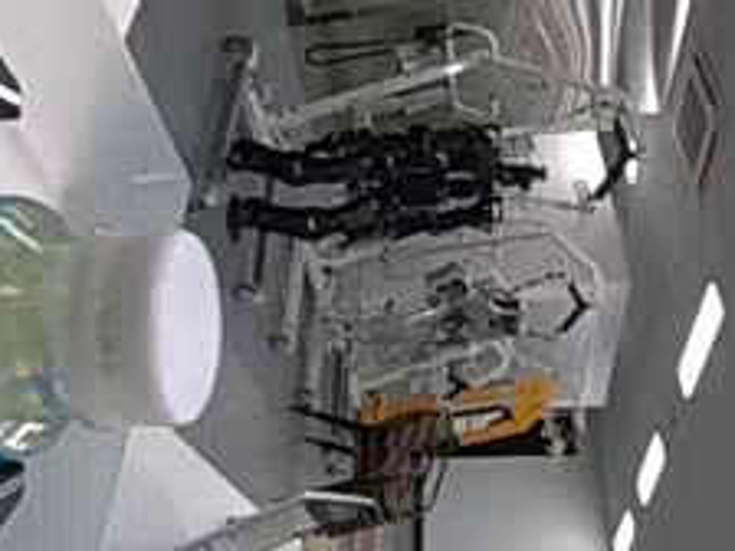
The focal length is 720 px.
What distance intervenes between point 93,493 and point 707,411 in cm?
566.0

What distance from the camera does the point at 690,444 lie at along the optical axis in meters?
5.620

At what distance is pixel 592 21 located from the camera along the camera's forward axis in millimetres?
5493

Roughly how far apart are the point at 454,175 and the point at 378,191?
303mm

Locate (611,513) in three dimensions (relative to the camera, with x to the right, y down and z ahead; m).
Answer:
(2.613, 2.561, 7.748)

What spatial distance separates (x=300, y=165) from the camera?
2903 mm

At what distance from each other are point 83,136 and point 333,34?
14.944ft

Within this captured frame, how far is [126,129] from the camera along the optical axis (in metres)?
0.417

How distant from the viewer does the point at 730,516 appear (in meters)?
4.918

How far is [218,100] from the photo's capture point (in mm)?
3045

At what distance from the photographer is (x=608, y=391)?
7805 mm

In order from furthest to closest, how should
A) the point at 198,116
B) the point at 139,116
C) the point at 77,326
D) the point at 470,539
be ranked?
the point at 470,539 → the point at 198,116 → the point at 139,116 → the point at 77,326

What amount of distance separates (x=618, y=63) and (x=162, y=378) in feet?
20.532

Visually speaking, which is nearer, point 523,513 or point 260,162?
point 260,162

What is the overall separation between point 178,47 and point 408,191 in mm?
1044

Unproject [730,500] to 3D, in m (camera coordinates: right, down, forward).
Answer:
(2.440, 1.521, 4.903)

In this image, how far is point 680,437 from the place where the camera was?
584.0 cm

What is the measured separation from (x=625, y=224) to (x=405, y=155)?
479.6 centimetres

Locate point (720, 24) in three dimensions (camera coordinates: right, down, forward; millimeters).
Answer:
(2199, -1573, 4584)

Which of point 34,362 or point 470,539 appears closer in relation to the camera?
point 34,362

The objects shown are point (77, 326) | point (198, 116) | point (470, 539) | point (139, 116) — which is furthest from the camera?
point (470, 539)

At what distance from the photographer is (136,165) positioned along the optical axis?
0.435 meters

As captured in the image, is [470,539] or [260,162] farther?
[470,539]
